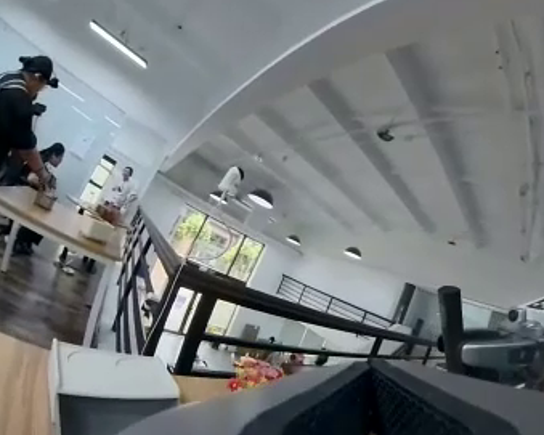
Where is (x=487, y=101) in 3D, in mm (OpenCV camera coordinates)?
(2188, -1363, 1815)

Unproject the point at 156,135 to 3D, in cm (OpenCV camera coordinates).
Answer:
(-243.5, -165.9, 510.8)

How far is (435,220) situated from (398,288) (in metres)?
2.091

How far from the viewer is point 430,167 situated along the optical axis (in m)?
3.456

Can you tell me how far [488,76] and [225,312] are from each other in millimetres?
9080

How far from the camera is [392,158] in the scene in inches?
153.00

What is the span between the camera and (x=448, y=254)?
494.7 cm

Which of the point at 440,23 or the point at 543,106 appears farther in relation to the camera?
the point at 543,106

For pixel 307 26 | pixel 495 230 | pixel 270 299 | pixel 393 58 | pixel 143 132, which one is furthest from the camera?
pixel 143 132

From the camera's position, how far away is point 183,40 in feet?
12.504

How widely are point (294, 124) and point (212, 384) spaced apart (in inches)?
182.91

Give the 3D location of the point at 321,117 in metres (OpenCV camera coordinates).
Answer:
(0.771, -1.723, 4.012)

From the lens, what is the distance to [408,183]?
428.6 centimetres

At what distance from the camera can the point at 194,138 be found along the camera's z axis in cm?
339.6

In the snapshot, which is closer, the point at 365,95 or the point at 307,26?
the point at 307,26

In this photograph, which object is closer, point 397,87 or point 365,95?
point 397,87

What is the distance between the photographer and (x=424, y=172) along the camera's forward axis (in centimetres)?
367.5

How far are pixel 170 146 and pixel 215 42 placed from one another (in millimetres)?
2389

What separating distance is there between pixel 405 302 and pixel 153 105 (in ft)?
24.467

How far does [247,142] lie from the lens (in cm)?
591.9

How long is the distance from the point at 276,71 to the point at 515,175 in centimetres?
339.4

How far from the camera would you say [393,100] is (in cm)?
275.3

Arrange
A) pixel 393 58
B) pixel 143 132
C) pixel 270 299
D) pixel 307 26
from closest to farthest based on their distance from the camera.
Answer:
pixel 270 299, pixel 393 58, pixel 307 26, pixel 143 132
